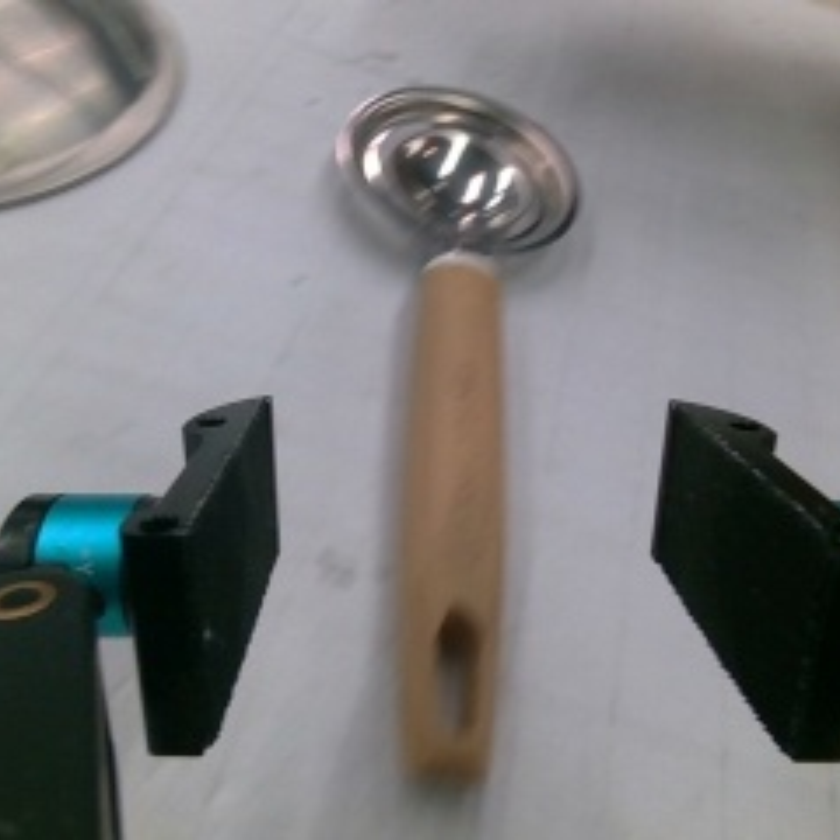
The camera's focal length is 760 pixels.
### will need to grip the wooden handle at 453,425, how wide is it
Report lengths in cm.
around 2.1 centimetres

